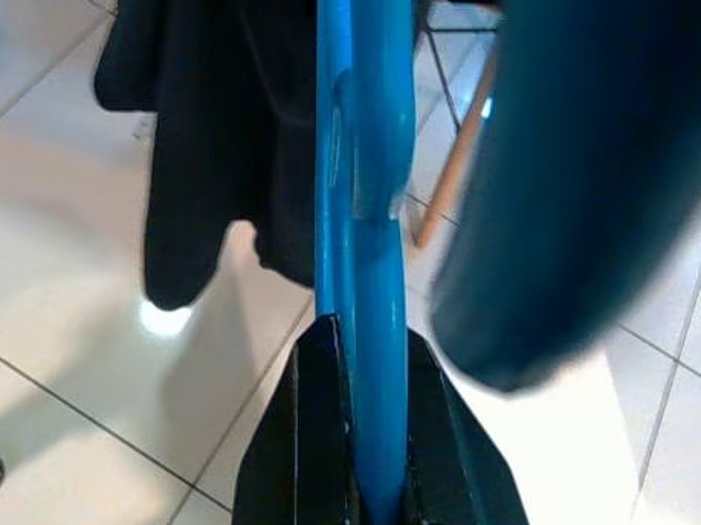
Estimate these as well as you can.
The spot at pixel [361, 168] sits 68 millimeters from the camera.
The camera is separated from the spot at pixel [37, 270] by 850 millimeters.
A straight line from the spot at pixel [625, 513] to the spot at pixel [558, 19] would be 986 millimeters long.
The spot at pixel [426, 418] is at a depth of 76 millimeters.
